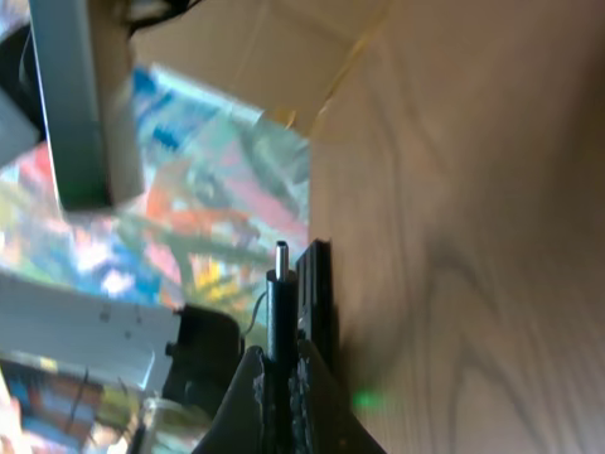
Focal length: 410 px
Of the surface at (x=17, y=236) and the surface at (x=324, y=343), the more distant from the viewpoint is the surface at (x=17, y=236).
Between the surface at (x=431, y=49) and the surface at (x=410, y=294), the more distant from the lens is the surface at (x=431, y=49).
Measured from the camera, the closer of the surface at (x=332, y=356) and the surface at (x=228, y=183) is the surface at (x=332, y=356).
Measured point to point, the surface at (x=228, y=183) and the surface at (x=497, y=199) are 28.6 inches apart.
